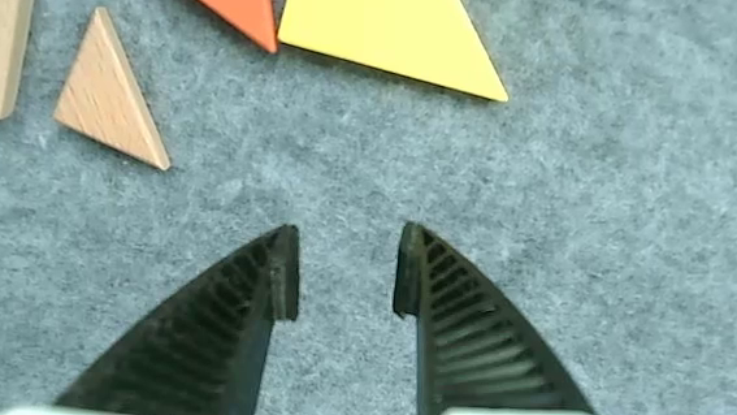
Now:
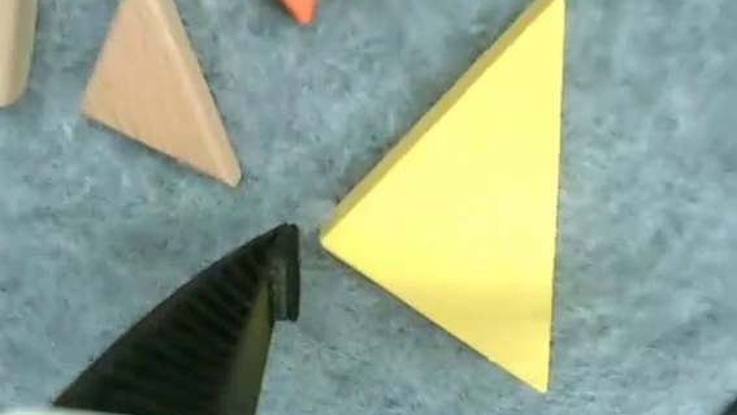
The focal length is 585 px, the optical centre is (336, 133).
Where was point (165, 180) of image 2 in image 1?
[113, 177]
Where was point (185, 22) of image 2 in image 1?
[128, 56]
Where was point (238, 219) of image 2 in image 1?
[170, 206]
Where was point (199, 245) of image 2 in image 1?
[140, 231]
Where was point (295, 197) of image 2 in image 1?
[212, 181]
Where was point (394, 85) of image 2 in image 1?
[273, 89]
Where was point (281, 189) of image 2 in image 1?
[201, 176]
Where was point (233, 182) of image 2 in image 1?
[163, 167]
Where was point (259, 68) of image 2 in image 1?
[180, 84]
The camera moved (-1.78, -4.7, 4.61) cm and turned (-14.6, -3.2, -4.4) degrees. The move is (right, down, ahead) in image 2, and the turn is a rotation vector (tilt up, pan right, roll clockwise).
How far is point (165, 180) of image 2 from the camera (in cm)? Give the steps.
In image 1: (113, 177)
Lens distortion: small
Without the rotation = (113, 177) rotated by (14.6, 3.2, 4.4) degrees = (149, 11)
Shift in y = 11 - 180 = -169 px
Pixels from centre = 11 - 133 = -122 px
Depth = (focal length * move down - pixels from centre * move ahead) / shift = (585 * (-4.7) - (-122) * 4.61) / (-169) = (-2749.5 - (-562.42)) / (-169) = -2187.08 / (-169) = 12.9 cm
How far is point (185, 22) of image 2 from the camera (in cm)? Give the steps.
In image 1: (128, 56)
Lens distortion: small
Without the rotation = (128, 56) rotated by (14.6, 3.2, 4.4) degrees = (163, -117)
Shift in y = -117 - 22 = -139 px
Pixels from centre = -117 - 133 = -250 px
Depth = (focal length * move down - pixels from centre * move ahead) / shift = (585 * (-4.7) - (-250) * 4.61) / (-139) = (-2749.5 - (-1152.5)) / (-139) = -1597 / (-139) = 11.5 cm
